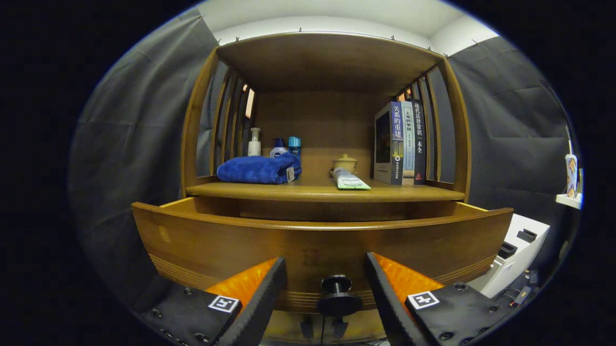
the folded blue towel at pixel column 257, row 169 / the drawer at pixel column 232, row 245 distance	0.261 m
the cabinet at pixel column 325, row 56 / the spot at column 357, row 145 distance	0.378 m
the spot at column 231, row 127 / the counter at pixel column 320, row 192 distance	0.400 m
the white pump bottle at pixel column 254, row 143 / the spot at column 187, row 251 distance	0.507 m
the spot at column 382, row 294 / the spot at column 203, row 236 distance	0.172 m
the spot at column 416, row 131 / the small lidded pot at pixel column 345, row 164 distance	0.241 m
